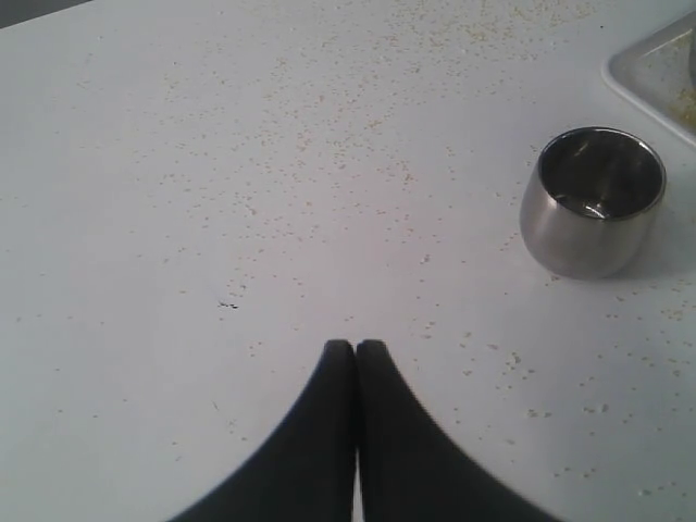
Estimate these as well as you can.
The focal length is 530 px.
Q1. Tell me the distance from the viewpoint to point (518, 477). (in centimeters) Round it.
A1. Approximately 29 centimeters.

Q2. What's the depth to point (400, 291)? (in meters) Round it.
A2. Point (400, 291) sits about 0.36 meters away.

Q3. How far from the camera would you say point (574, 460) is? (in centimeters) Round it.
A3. About 29 centimeters.

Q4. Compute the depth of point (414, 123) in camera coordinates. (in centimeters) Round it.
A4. About 44 centimeters from the camera.

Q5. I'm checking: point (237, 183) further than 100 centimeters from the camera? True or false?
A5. false

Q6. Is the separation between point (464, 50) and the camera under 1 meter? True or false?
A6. true

